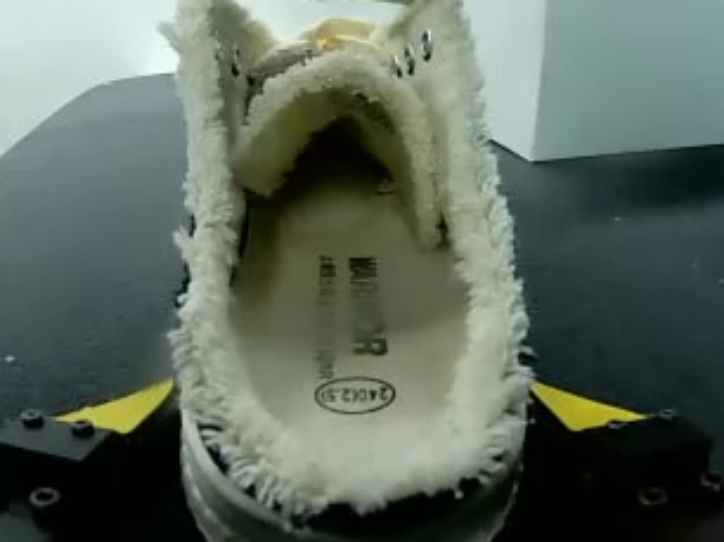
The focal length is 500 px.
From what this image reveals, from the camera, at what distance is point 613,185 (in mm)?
269

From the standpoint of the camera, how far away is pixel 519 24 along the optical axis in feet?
0.90

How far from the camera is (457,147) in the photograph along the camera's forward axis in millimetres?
112

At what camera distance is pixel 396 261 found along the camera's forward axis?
137 millimetres

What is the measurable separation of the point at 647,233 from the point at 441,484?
20.5 centimetres

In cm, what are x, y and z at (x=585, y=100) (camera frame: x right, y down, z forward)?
(14.7, -10.7, 28.6)

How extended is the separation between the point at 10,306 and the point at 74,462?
13.5 centimetres

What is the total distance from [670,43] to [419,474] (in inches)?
14.25

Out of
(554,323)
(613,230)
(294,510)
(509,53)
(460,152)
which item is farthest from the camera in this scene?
(509,53)

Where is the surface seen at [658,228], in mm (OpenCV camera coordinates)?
(153, -18, 222)

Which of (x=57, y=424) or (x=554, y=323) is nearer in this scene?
(x=57, y=424)

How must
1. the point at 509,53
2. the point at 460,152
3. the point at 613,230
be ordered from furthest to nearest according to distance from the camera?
1. the point at 509,53
2. the point at 613,230
3. the point at 460,152

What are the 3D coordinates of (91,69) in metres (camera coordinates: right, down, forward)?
(-0.805, -0.575, 1.222)

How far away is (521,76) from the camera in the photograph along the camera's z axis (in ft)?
0.94

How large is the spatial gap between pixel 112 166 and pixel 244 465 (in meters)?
0.28

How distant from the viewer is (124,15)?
115.3 cm

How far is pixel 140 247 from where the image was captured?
0.666 feet

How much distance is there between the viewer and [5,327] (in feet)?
0.49

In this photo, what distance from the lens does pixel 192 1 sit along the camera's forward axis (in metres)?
0.11

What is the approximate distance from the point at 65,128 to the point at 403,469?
445 mm

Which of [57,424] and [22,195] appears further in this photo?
[22,195]

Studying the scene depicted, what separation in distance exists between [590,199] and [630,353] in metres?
0.13

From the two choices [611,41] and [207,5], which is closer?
[207,5]
